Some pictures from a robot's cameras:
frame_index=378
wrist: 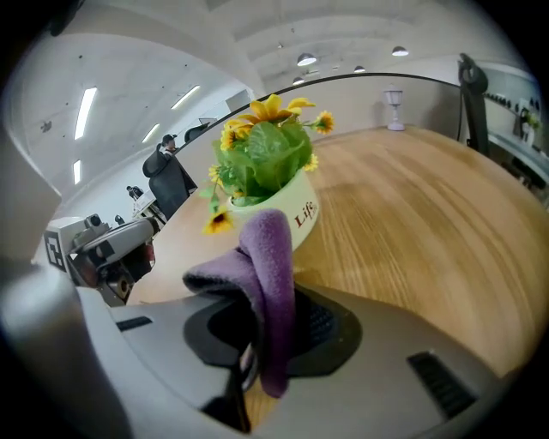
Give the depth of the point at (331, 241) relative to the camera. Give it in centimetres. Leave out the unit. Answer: 15.3
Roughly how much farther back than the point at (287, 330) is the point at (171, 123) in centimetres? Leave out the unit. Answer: 339.5
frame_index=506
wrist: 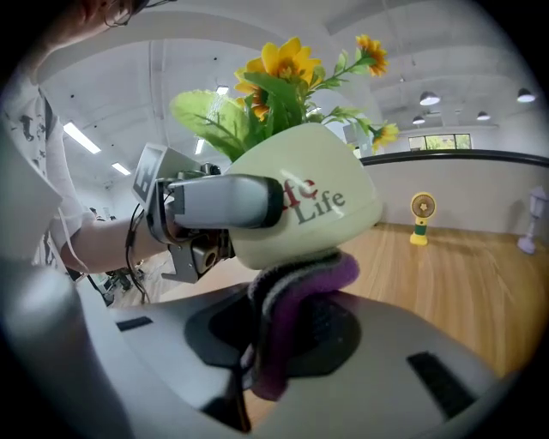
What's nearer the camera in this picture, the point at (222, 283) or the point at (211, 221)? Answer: point at (211, 221)
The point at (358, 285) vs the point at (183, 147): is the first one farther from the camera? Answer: No
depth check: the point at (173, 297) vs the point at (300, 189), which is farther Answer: point at (173, 297)
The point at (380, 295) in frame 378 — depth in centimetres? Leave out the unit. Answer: 8.9
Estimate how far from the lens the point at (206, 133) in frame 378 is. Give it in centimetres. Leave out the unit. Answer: 51.0
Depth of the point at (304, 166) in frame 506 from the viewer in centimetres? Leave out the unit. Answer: 7.9
